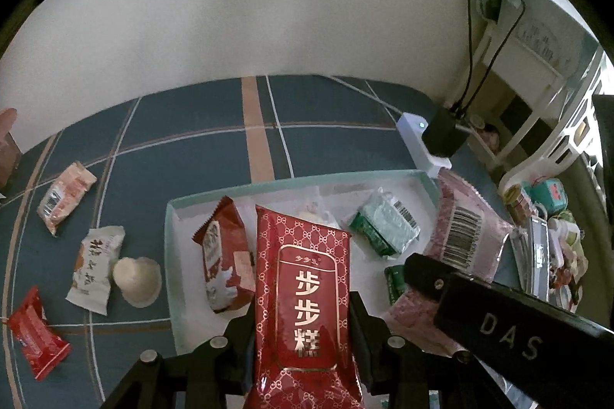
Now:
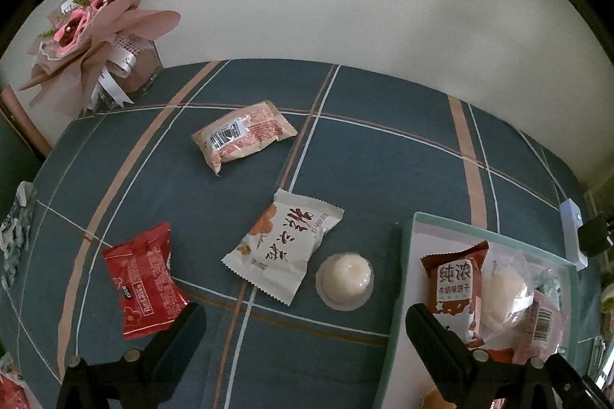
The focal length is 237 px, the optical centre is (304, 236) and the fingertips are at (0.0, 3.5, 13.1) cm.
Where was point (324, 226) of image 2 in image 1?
[113, 245]
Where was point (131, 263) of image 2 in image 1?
[20, 322]
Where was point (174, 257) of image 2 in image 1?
[47, 309]
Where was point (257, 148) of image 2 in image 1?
[75, 203]
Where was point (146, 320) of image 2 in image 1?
[41, 361]
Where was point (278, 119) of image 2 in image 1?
[82, 174]
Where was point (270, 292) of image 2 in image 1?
[95, 310]
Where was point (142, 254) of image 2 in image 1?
[24, 313]
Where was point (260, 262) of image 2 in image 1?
[84, 290]
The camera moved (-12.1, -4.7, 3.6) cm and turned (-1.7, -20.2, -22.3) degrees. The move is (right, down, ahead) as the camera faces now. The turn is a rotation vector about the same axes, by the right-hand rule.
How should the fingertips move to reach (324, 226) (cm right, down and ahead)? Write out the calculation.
In image 1: (113, 245)
Lens distortion: too large to triangulate
Depth ≈ 18.8 cm
Right of the camera = (x - centre x) * depth / focal length = (324 - 304) * 18.8 / 237 = 1.6 cm
Down from the camera = (y - centre y) * depth / focal length = (226 - 236) * 18.8 / 237 = -0.8 cm
Offset = (right, down, depth) - fingertips = (1.6, -0.8, 18.8) - (0.0, 3.5, 13.1) = (1.6, -4.3, 5.7) cm
Between the fingers? no
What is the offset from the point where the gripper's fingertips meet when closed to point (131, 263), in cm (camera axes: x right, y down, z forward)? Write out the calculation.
In image 1: (20, 322)
Lens distortion: too large to triangulate
Depth ≈ 15.5 cm
Right of the camera ≈ -14.1 cm
Down from the camera ≈ 2.2 cm
Offset = (right, down, depth) - fingertips = (-14.1, 2.2, 15.5) - (0.0, 3.5, 13.1) = (-14.1, -1.3, 2.4) cm
Between the fingers? no
